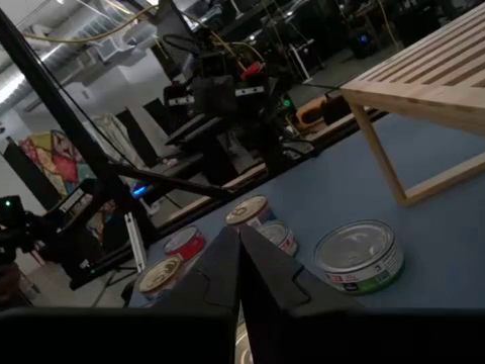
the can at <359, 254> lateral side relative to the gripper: right
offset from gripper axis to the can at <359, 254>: 14.4 centimetres right / 12.6 centimetres down
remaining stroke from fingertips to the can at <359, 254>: 18.7 centimetres
